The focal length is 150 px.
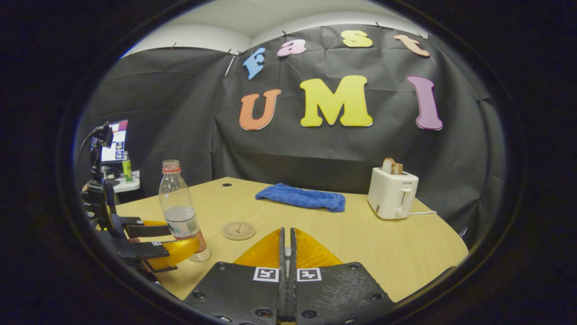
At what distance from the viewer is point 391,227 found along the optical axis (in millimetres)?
320

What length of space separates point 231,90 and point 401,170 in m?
1.275

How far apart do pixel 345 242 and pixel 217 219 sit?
38.2cm

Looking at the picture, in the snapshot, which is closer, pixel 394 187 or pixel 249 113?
pixel 394 187

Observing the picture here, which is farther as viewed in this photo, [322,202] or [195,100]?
[195,100]

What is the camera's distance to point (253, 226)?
1.190ft

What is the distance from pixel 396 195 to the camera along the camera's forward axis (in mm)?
338

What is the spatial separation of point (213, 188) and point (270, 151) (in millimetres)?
393

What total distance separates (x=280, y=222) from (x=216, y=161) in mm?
864

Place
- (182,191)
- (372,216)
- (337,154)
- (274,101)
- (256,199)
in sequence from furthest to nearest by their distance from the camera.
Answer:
(274,101) → (337,154) → (256,199) → (372,216) → (182,191)

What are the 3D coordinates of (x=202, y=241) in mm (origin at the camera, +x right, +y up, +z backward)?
(-161, -157, -192)

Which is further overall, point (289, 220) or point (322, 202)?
point (322, 202)

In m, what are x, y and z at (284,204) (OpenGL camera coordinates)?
(-0.022, -0.169, -0.542)

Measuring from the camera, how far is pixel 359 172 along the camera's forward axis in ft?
1.981

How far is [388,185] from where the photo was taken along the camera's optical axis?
1.182 feet

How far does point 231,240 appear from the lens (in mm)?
287

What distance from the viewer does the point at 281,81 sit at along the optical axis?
0.774 m

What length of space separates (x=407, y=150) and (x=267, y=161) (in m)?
0.730

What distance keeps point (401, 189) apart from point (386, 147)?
0.875ft

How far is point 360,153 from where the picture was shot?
0.585 metres

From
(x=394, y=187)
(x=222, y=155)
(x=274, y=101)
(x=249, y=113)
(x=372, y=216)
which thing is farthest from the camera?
(x=222, y=155)

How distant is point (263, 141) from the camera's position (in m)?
0.827

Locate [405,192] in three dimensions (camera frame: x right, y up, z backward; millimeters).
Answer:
(345, -87, -323)
